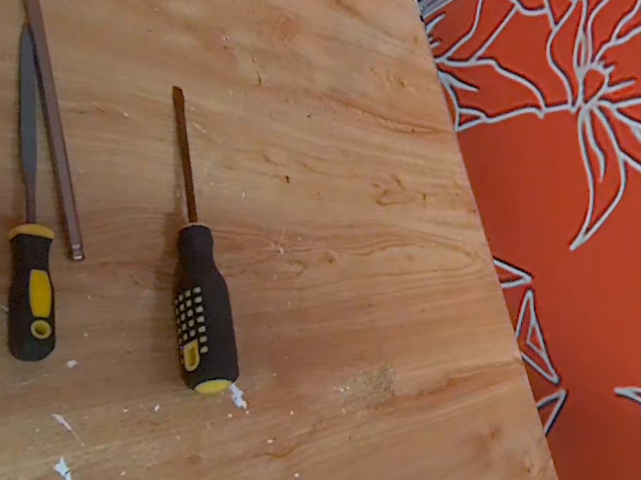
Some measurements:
<question>Quick one: depth of point 270,256?
A: 19.3 inches B: 37.4 inches</question>
<answer>A: 19.3 inches</answer>
<question>How far is point 215,72 from point 534,319?
A: 3.8 inches B: 6.4 inches C: 18.1 inches D: 10.8 inches</question>
<answer>C: 18.1 inches</answer>
<question>Checking: how far is point 98,303 from point 270,256?
A: 5.0 inches B: 0.7 inches C: 1.4 inches D: 2.6 inches</question>
<answer>A: 5.0 inches</answer>
<question>Tell which is farther away: point 534,319 or point 423,352.
A: point 423,352 B: point 534,319</question>
<answer>B: point 534,319</answer>
